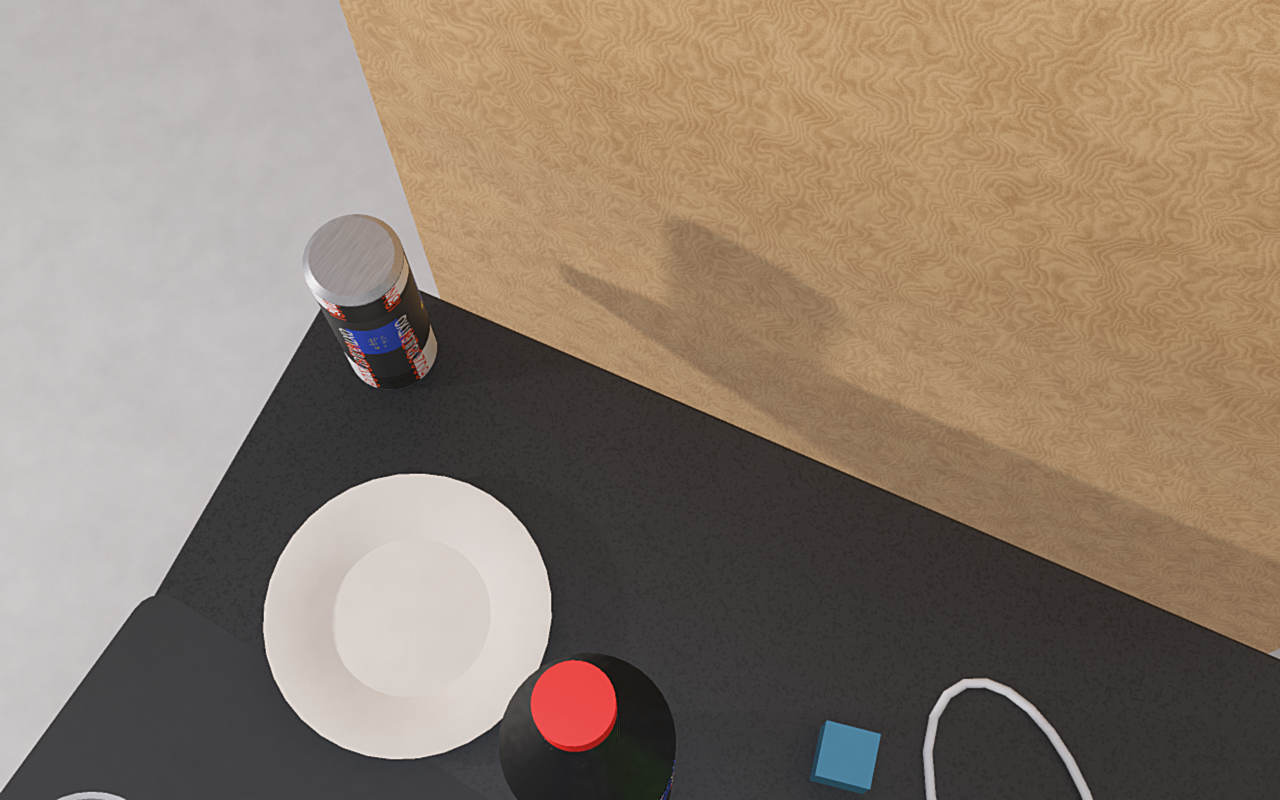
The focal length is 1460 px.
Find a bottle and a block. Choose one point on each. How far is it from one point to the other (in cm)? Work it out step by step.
Bottle: at (588, 733), depth: about 51.4 cm
Block: at (845, 757), depth: about 77.5 cm
Difference across the image: about 14.6 cm
Depth difference = 77.5 - 51.4 = 26.1 cm
Straight-line distance = sqrt(difference across the image^2 + depth difference^2) = sqrt(14.6^2 + 26.1^2) = 29.9 cm
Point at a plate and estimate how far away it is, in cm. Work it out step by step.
Position in the image: (406, 616)
Opposite edges: (319, 733), (492, 497)
Apparent size = sqrt((492 - 319)^2 + (733 - 497)^2) = 293 px
Real size: about 16.0 cm
Depth = focal length * real size / apparent size = 1460 * 16.0 / 293 = 79.7 cm
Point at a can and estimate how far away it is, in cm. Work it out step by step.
Position in the image: (371, 300)
Opposite edges: (330, 324), (414, 279)
Apparent size = sqrt((414 - 330)^2 + (324 - 279)^2) = 95 px
Real size: about 5.1 cm
Depth = focal length * real size / apparent size = 1460 * 5.1 / 95 = 78.4 cm
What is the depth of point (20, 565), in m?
1.563
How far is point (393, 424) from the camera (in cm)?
87.2
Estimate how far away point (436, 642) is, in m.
0.823
